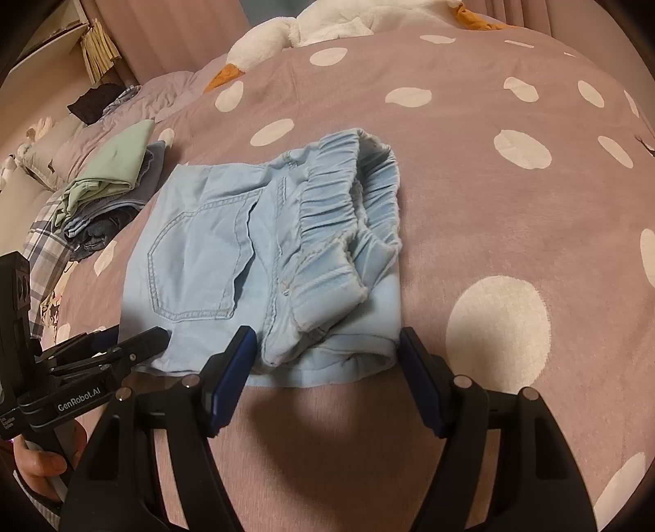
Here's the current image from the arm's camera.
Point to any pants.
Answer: (204,254)
